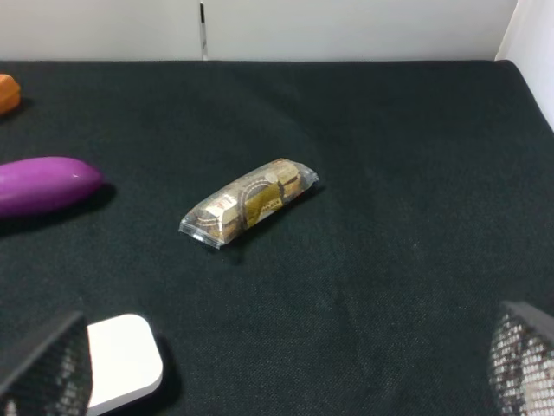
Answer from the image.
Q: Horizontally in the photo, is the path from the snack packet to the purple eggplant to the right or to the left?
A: Left
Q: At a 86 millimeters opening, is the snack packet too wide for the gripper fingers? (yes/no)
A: No
